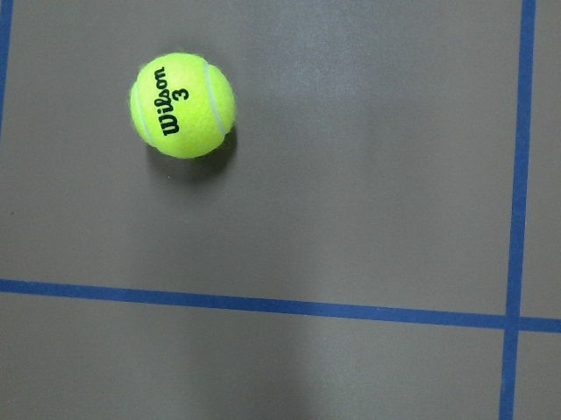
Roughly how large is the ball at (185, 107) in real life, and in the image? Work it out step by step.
Real span ≈ 6.5 cm
Edge pixels: (138, 75), (224, 134)
Span in pixels = √((224 - 138)² + (134 - 75)²) = 104 px
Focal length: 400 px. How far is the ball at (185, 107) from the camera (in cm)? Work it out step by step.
Depth = focal length · real span / span in pixels = 400 · 6.5 / 104 = 25.0 cm
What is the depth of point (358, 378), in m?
0.30
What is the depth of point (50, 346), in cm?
31.4
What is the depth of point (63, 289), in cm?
31.4
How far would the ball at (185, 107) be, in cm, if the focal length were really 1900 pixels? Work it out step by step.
Depth = focal length · real span / span in pixels = 1900 · 6.5 / 104 = 118.8 cm
